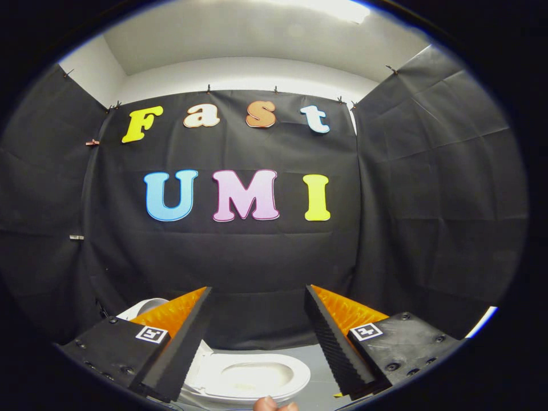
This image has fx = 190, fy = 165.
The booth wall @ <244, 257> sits 0.950m from the camera.
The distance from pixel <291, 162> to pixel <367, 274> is 0.937m.
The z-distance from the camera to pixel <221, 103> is 1.096m.
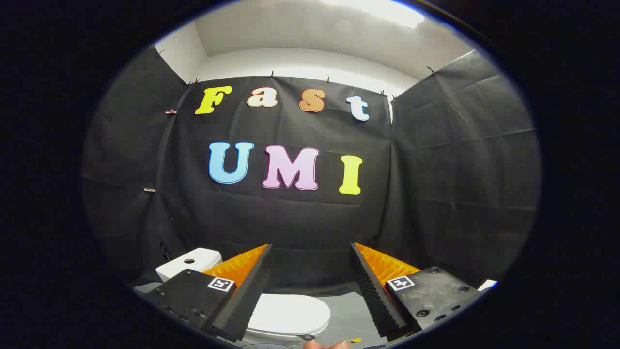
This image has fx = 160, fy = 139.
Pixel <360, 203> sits 1.103m from the camera.
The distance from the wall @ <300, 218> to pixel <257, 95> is 1.126m.
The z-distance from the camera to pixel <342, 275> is 1.045m.
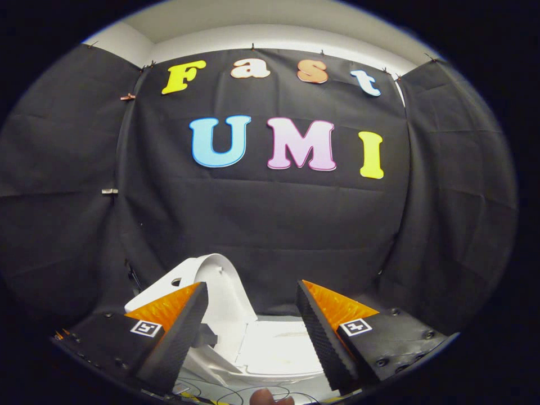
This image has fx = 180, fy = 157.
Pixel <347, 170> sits 0.936m from the camera.
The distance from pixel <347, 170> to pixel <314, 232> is 0.422m.
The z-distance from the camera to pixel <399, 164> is 0.941m.
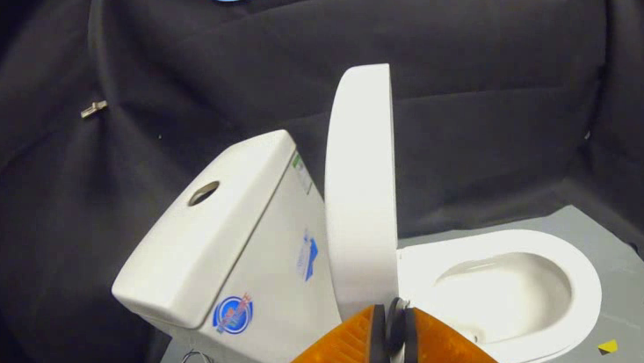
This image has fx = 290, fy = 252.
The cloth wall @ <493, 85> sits 0.711m from the camera.
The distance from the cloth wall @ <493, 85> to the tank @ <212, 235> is 0.853m.
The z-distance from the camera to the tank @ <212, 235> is 0.254m.
